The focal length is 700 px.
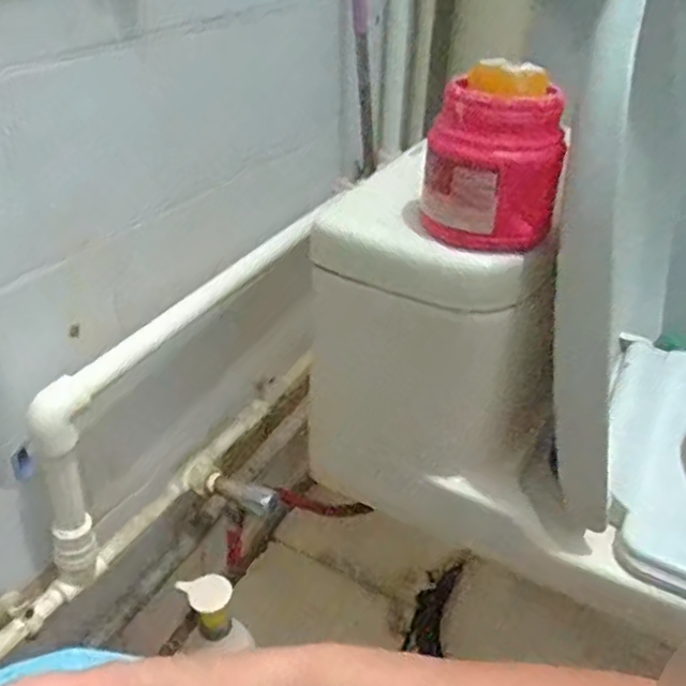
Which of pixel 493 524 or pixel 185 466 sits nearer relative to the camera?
pixel 493 524

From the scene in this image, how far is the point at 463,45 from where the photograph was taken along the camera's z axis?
4.090ft

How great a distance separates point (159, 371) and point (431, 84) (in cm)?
63.0

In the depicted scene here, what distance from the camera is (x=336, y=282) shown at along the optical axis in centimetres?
59.0

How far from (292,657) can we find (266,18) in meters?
0.789

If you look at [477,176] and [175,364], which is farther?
[175,364]

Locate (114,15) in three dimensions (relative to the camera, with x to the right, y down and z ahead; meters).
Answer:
(-0.204, -0.291, 0.627)

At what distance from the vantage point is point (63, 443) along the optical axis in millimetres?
575

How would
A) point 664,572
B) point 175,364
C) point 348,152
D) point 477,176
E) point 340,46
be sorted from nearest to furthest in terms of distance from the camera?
1. point 477,176
2. point 664,572
3. point 175,364
4. point 340,46
5. point 348,152

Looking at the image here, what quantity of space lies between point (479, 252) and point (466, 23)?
80.3cm

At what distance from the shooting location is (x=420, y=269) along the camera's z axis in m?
0.544

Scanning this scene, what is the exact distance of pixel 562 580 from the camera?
1.978ft

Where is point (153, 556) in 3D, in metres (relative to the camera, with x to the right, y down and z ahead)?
(-0.212, 0.239, 0.789)

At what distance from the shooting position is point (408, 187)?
0.640 meters

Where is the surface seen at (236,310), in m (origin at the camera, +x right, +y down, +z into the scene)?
(-0.101, -0.031, 0.666)

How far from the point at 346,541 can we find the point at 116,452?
1.297 feet

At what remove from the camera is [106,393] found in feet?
2.479

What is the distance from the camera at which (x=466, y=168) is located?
1.619 ft

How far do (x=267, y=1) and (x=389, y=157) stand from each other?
0.952 ft

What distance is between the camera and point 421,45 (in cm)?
105.1

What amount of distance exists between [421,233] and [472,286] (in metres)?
0.057

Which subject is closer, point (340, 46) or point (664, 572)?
point (664, 572)

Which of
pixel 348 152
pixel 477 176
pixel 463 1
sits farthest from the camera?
pixel 463 1
